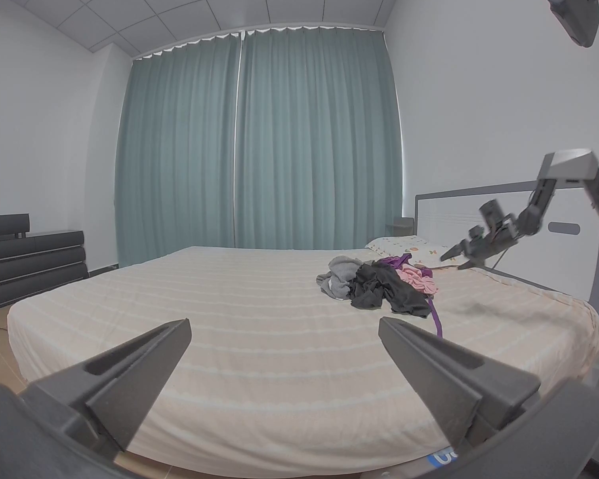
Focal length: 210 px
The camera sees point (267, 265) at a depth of 117 cm.
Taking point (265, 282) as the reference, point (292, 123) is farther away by 95 cm.
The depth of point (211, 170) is 190 cm.
